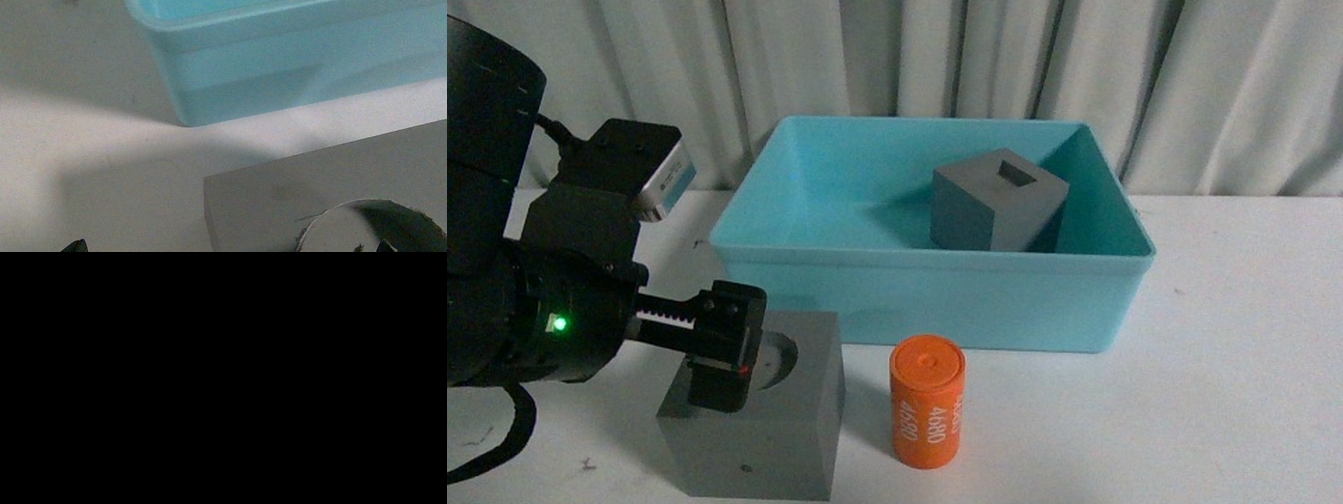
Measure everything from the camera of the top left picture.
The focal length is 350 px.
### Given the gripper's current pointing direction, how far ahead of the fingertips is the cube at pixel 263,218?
Approximately 1 centimeter.

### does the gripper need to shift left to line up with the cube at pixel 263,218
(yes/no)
No.

